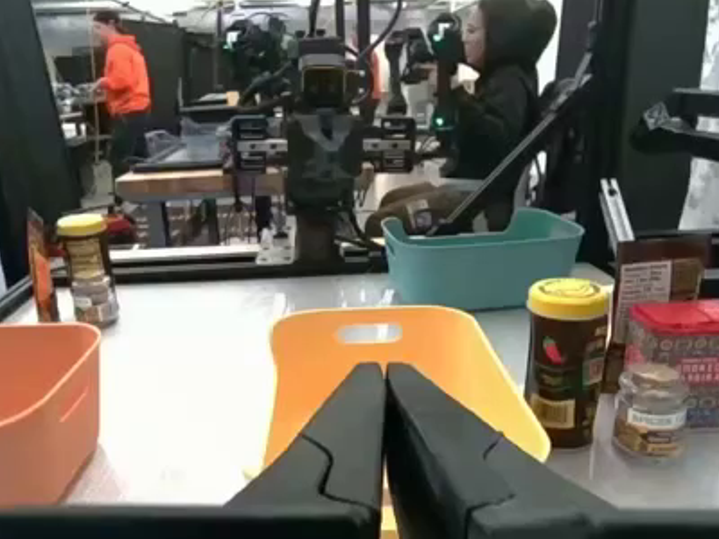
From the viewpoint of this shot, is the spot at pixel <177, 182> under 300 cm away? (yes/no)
Yes

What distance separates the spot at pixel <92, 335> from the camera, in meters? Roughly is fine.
0.40

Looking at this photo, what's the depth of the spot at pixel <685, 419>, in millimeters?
410

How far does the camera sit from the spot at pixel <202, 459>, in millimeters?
391

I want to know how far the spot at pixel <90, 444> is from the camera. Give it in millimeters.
385

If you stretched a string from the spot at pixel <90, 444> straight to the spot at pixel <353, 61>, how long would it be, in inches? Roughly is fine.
18

